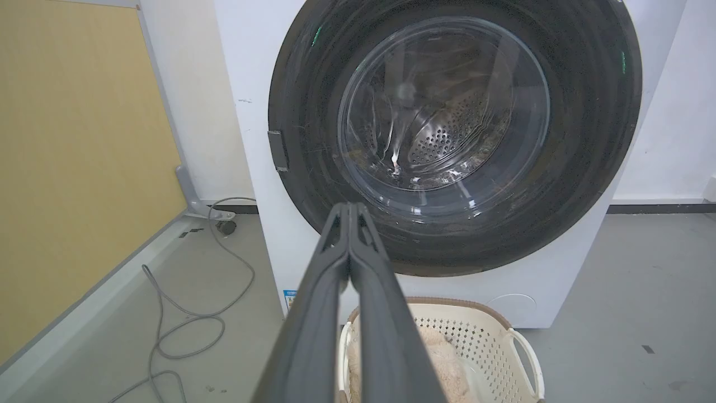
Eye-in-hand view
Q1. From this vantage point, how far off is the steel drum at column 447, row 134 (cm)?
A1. 45 centimeters

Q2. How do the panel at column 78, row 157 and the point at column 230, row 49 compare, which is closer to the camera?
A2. the point at column 230, row 49

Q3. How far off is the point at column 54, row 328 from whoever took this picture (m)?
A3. 0.65 meters

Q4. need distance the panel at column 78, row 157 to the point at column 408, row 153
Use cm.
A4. 83 centimeters

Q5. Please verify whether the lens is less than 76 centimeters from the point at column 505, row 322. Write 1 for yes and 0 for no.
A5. 1

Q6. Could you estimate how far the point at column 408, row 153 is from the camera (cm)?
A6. 47 centimeters

